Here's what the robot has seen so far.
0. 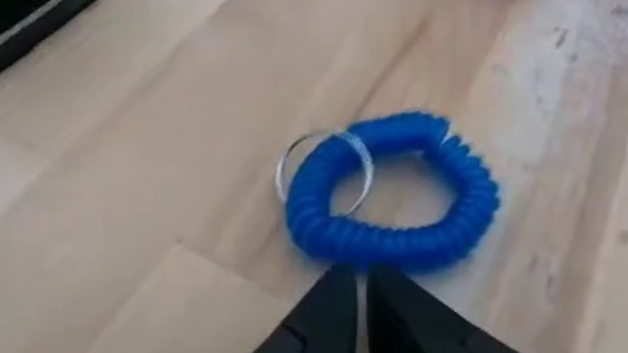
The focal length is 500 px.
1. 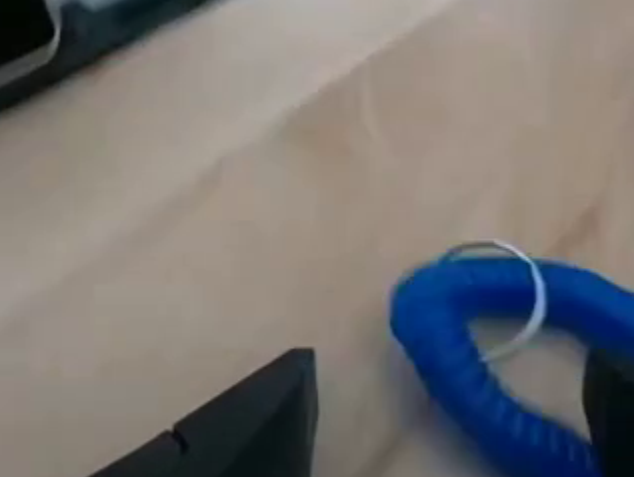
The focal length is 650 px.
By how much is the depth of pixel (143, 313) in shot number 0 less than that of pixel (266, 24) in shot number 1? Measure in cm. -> 3.5 cm
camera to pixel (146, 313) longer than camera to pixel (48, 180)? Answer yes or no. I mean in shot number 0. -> no
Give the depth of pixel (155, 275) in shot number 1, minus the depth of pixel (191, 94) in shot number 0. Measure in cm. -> -4.7 cm
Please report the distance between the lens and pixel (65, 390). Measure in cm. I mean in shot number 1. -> approx. 9.7 cm
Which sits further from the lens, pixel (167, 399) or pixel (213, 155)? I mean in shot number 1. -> pixel (213, 155)
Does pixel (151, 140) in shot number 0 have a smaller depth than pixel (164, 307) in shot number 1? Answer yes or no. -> no
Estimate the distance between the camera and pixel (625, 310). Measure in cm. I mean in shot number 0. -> approx. 10.9 cm
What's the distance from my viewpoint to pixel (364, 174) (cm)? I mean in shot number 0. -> approx. 13.3 cm
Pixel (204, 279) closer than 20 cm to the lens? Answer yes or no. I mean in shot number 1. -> yes
